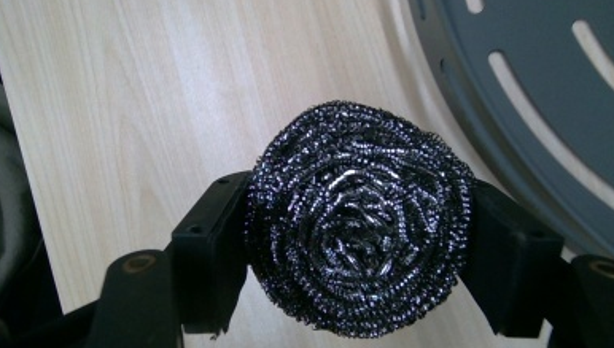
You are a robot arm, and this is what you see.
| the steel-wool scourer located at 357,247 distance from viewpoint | 6 cm. |
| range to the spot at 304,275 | 7 cm. |
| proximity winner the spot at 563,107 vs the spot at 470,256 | The spot at 470,256. |
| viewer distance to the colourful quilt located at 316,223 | Not found. |
